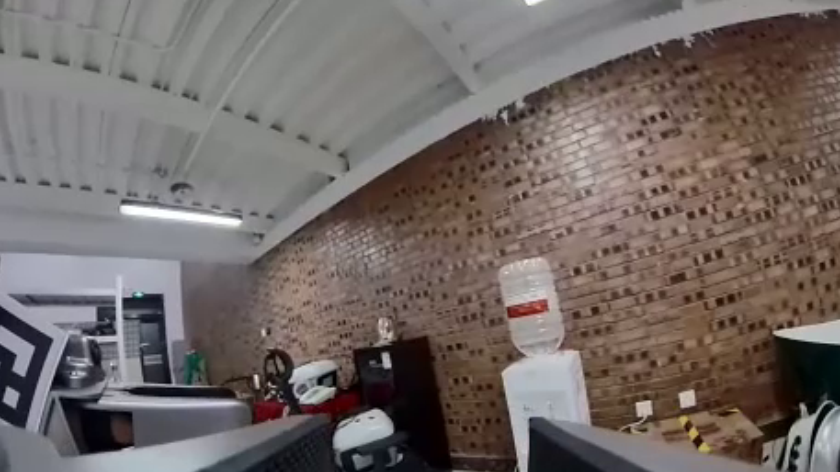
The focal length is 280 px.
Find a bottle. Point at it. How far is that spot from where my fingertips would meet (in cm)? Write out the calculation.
Where the fingertips would meet: at (408, 407), depth: about 10.7 cm
Bottle: at (526, 281), depth: about 116.0 cm
Ahead = object depth - fingertip depth = 116.0 - 10.7 = 105.3 cm
Right of the fingertips: about 44.2 cm
Down from the fingertips: about -3.2 cm
Distance = sqrt(ahead^2 + right^2 + down^2) = sqrt(105.3^2 + 44.2^2 + (-3.2)^2) = 114.2 cm
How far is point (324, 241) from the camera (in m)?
2.678
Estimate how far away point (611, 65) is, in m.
1.329
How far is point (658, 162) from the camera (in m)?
1.223
